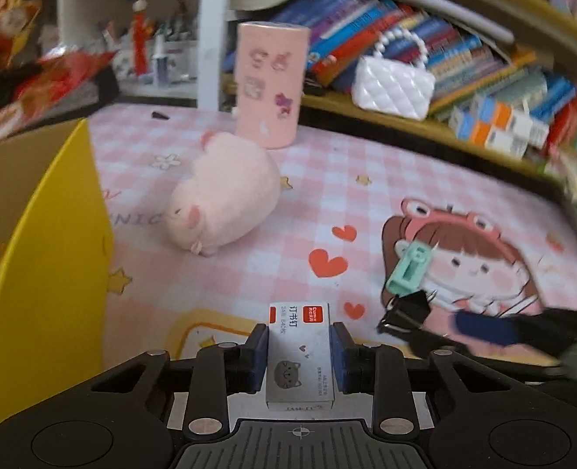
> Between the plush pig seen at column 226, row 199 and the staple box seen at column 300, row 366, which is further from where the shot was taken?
It's the plush pig.
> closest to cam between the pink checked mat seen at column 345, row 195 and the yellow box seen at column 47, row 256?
Should be the yellow box.
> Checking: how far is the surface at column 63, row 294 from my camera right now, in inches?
The depth is 5.6 in.
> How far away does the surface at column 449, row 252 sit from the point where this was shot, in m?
Estimated at 0.312 m.
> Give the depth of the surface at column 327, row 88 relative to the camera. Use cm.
I'd say 53.1 cm.
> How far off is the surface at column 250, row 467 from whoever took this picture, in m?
Depth: 0.047 m.
